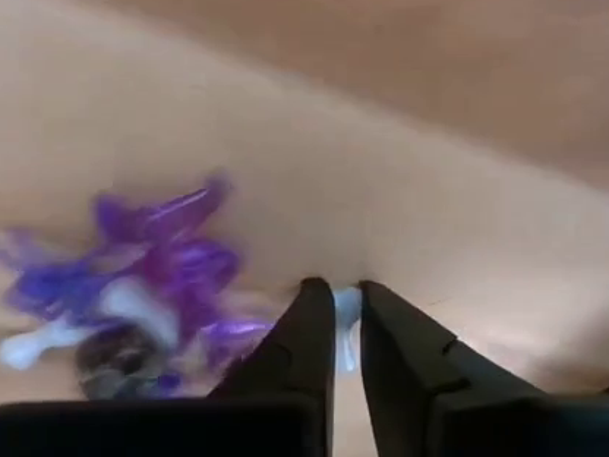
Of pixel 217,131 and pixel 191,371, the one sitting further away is pixel 191,371.
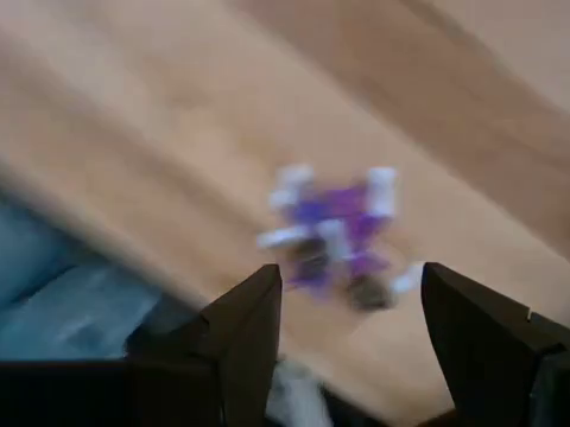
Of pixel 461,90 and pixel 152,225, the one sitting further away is pixel 152,225.
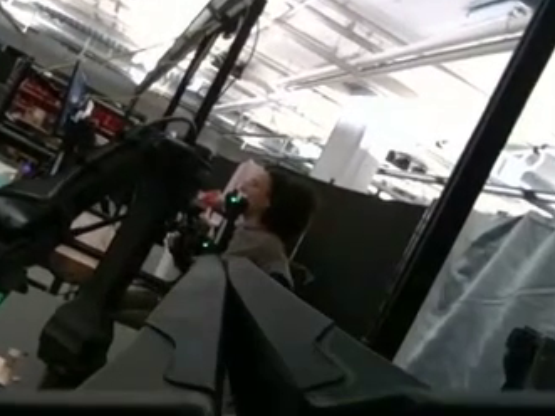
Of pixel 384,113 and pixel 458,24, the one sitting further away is pixel 384,113.
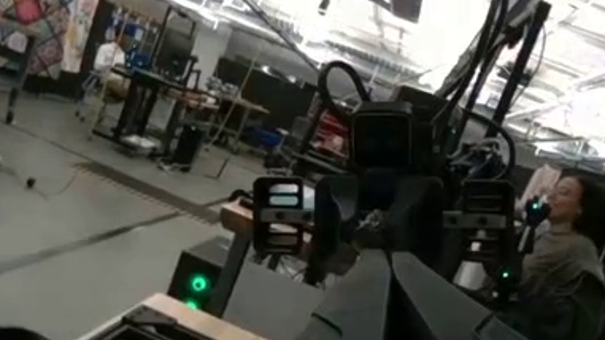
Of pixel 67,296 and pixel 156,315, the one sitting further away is pixel 67,296.
